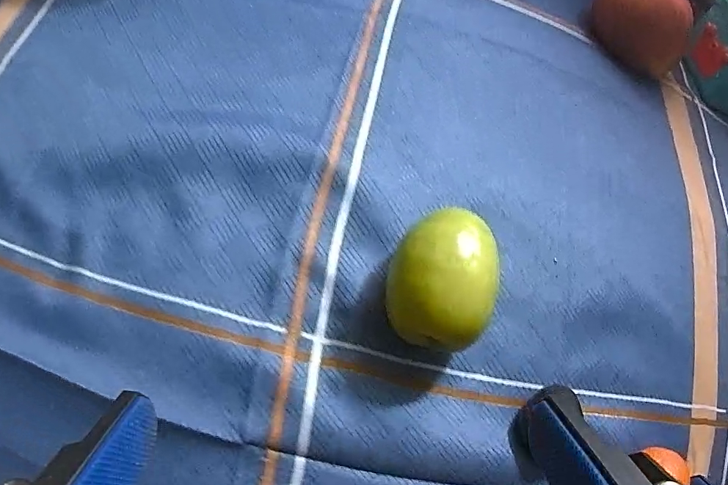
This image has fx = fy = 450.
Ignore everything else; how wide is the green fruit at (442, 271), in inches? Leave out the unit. 1.5
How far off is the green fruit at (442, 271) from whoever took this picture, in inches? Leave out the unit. 5.4
